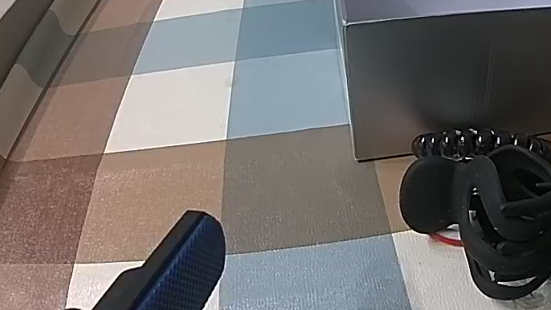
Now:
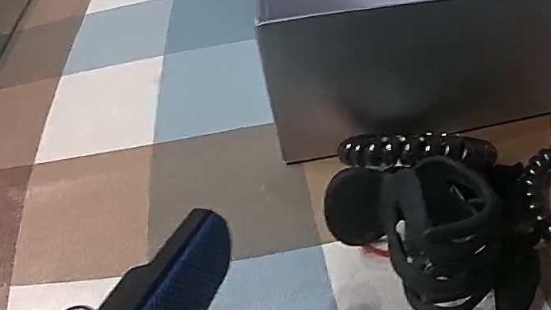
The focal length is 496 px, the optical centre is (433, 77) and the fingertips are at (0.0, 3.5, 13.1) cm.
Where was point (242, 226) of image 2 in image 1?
[315, 216]
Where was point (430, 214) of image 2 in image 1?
[505, 193]
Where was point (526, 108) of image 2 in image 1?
out of view
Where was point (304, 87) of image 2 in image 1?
[382, 87]
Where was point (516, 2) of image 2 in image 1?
out of view
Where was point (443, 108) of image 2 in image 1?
[505, 114]
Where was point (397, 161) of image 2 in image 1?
[468, 153]
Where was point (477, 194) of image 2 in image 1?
[544, 179]
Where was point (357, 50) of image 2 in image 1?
[432, 55]
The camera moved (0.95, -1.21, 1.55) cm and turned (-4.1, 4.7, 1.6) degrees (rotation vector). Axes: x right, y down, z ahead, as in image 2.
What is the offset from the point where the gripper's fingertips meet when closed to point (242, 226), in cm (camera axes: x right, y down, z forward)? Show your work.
Same point in image 1: (315, 216)
Lens distortion: too large to triangulate
Depth by eye: about 15.9 cm
Right of the camera: about -6.7 cm
Down from the camera: about 5.2 cm
Offset = (right, down, depth) - fingertips = (-6.7, 5.2, 15.9) - (0.0, 3.5, 13.1) = (-6.7, 1.7, 2.8) cm
Is that point where the fingertips would close? no
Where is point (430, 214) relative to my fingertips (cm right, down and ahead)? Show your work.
Same point in image 1: (505, 193)
Lens distortion: small
Without the rotation = (505, 193) rotated by (4.1, -4.7, -1.6) degrees = (466, 154)
Parallax in y = 154 - 214 = -60 px
Pixels from centre = 154 - 77 = 77 px
Depth = (focal length * move down - pixels from centre * move ahead) / parallax = (496 * (-1.21) - 77 * 1.55) / (-60) = (-600.16 - 119.35) / (-60) = -719.51 / (-60) = 12.0 cm
Right of the camera = (x - centre x) * depth / focal length = (430 - 433) * 12.0 / 496 = -0.1 cm
Down from the camera = (y - centre y) * depth / focal length = (214 - 77) * 12.0 / 496 = 3.3 cm
Offset = (right, down, depth) - fingertips = (-0.1, 3.3, 12.0) - (0.0, 3.5, 13.1) = (-0.1, -0.2, -1.1) cm
Is that point where the fingertips would close? yes
